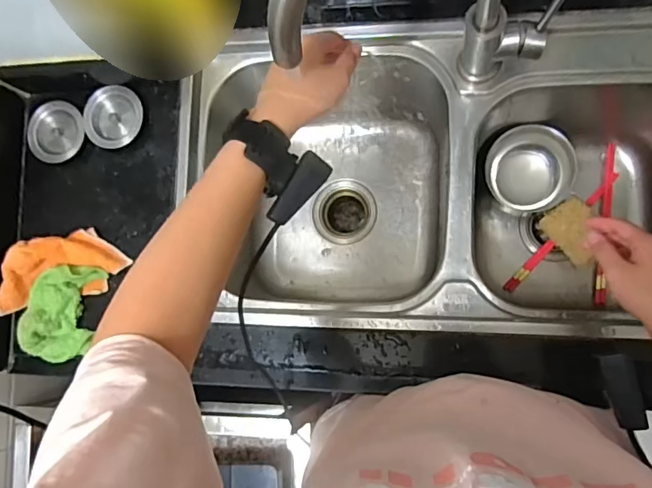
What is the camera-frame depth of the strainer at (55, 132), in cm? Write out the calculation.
Opposite edges: (55, 99), (55, 165)
True size across the view ≈ 8.9 cm
Size in pixels = 165 - 99 = 66 px
Focal length ≈ 500 px
Distance from the camera = focal length · true size / size in pixels = 500 · 8.9 / 66 = 67.4 cm
